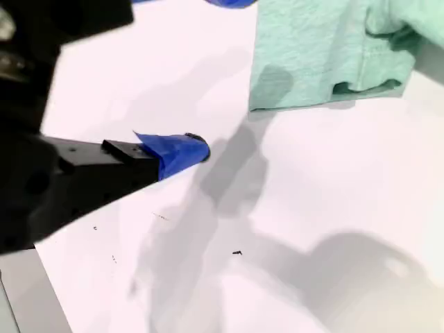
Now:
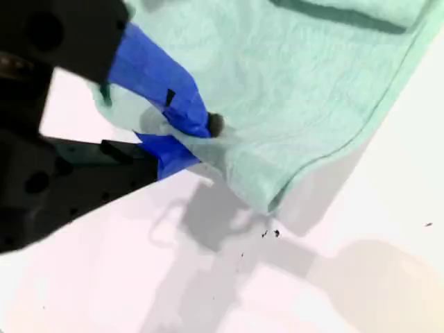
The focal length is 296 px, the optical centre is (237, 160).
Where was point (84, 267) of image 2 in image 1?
[269, 316]
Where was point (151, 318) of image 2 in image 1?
out of view
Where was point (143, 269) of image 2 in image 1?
out of view
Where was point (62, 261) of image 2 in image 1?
[220, 280]
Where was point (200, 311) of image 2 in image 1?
out of view
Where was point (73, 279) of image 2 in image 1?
[236, 321]
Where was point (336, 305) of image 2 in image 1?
out of view
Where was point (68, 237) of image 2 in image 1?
[243, 248]
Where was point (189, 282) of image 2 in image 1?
out of view
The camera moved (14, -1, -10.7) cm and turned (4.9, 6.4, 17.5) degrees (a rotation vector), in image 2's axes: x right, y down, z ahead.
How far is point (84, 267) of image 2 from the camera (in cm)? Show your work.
Same point in image 1: (269, 316)
Lens distortion: too large to triangulate
Depth ≈ 23.5 cm
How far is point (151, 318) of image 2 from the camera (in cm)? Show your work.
Same point in image 1: out of view, so can't triangulate
Depth ≈ 20.0 cm
